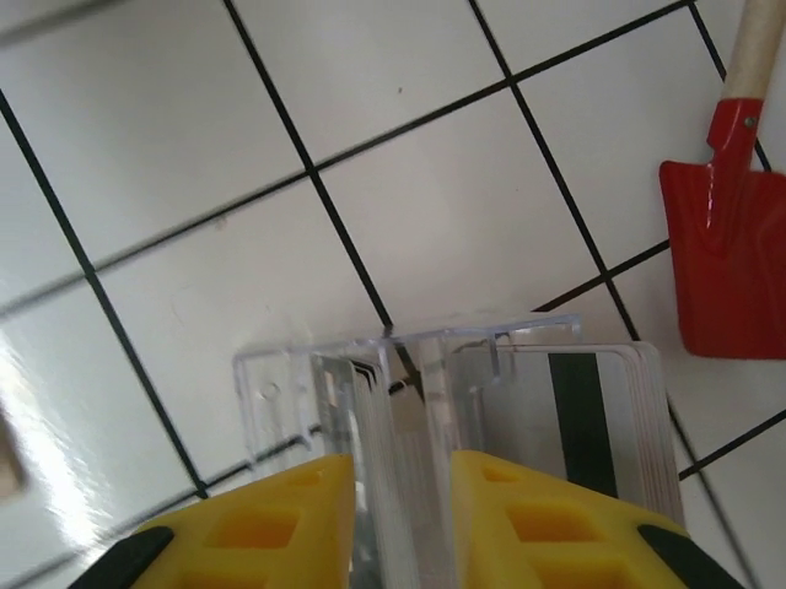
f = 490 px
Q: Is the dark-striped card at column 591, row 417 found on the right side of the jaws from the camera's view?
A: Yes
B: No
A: A
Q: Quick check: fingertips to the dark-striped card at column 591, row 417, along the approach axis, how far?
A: 16mm.
